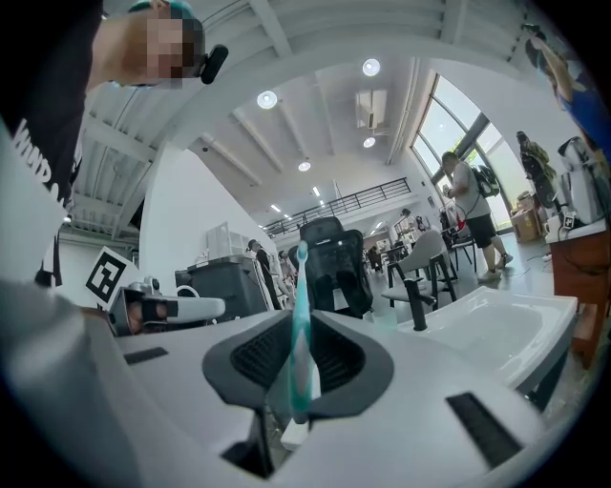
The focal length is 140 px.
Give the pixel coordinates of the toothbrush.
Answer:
(300, 324)

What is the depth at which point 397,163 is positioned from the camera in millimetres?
5310

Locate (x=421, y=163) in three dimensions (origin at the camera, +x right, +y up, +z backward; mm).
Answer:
(4309, 2860, -4078)

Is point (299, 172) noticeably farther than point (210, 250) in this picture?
Yes

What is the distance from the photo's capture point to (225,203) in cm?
309.9

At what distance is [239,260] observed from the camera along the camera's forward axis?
1.11m

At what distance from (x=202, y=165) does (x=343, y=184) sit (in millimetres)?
5258

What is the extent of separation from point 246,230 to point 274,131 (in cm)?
374.5

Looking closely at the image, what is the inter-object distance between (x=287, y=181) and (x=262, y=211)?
6.145 ft

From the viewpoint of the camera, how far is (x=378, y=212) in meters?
5.32

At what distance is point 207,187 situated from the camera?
259.1 cm

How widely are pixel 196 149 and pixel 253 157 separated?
217.2 cm

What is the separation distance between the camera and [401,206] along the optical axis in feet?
16.71

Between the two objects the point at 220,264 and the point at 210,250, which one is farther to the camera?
the point at 210,250

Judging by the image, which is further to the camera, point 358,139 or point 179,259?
point 358,139

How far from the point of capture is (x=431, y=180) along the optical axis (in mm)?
3887

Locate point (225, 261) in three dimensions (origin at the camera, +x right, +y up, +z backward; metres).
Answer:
(-0.620, -0.167, -1.030)

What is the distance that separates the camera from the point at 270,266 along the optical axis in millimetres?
2404
